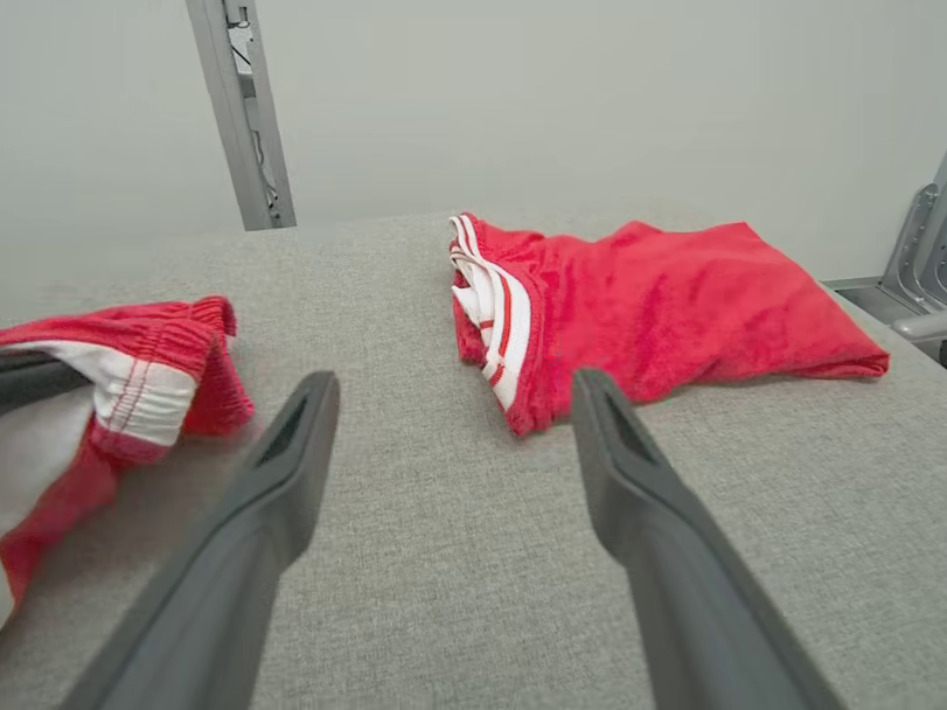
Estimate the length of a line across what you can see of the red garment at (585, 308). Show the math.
True size ≈ 19.8 cm
Edge pixels: (457, 330), (805, 273)
Apparent size = √((805 − 457)² + (330 − 273)²) = 353 px
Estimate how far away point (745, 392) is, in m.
0.277
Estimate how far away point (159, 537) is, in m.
0.209
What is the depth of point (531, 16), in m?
0.681
